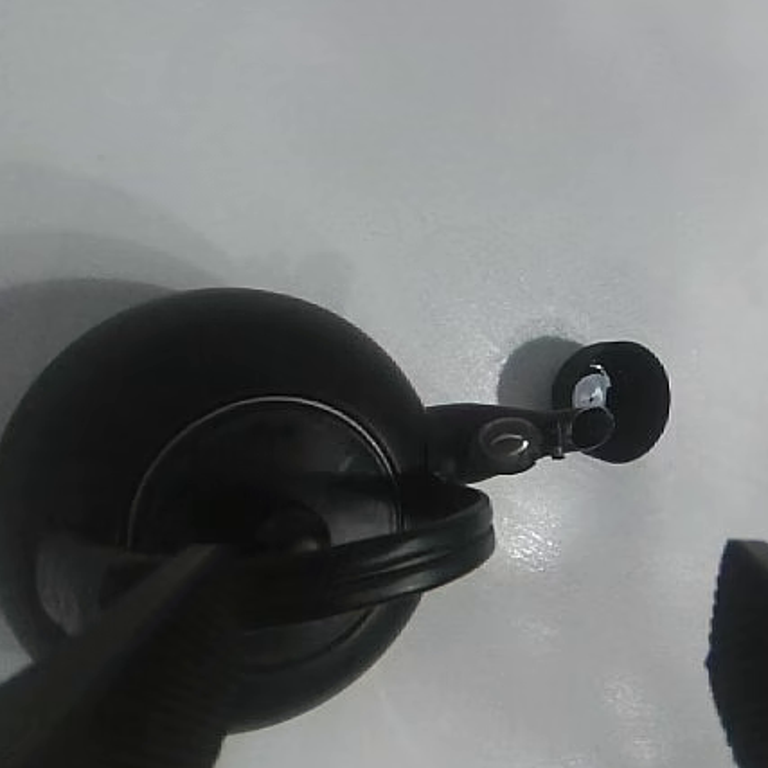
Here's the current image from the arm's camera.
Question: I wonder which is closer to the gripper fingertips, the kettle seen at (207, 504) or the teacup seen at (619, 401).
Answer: Weighing the kettle seen at (207, 504) against the teacup seen at (619, 401), the one closer to the hand is the kettle.

